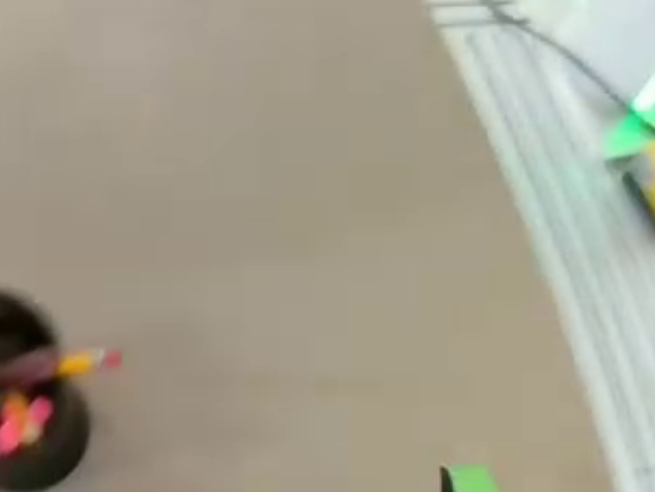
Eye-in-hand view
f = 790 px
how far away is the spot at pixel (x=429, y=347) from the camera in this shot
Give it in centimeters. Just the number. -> 48.5
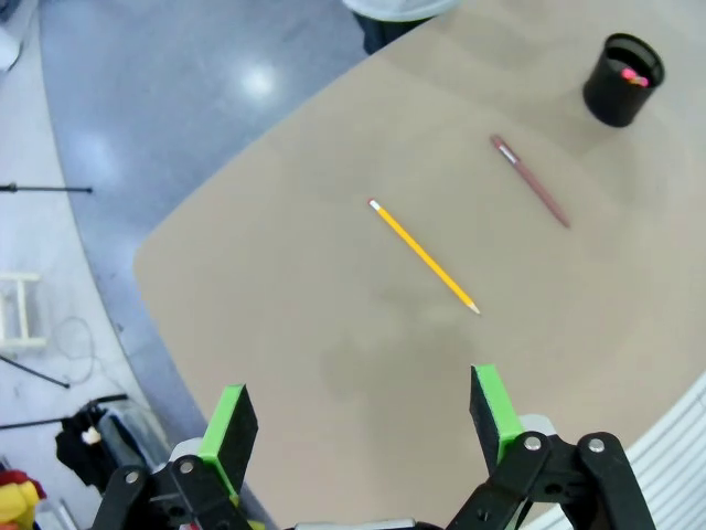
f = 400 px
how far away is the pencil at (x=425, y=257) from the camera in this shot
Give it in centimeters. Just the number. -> 44.9
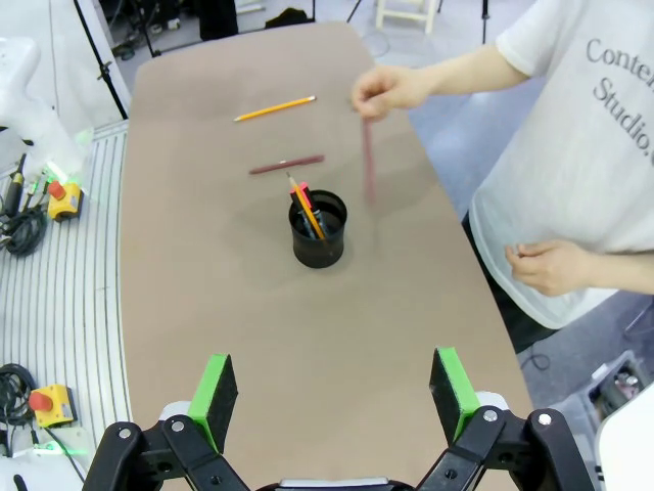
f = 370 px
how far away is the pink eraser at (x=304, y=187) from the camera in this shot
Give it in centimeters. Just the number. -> 51.7
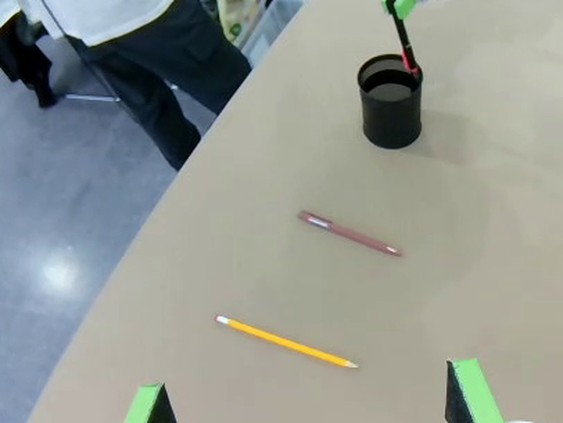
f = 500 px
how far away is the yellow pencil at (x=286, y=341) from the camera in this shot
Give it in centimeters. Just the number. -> 57.3
